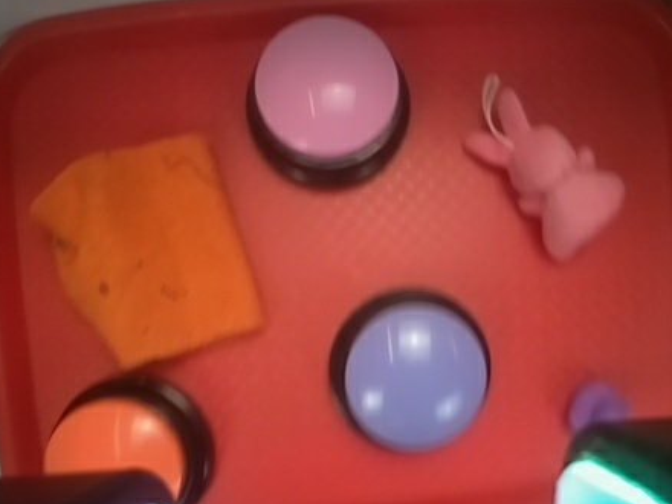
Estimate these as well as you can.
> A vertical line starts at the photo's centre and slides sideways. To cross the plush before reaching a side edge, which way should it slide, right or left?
right
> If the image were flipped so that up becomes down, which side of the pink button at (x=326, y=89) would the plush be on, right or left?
right
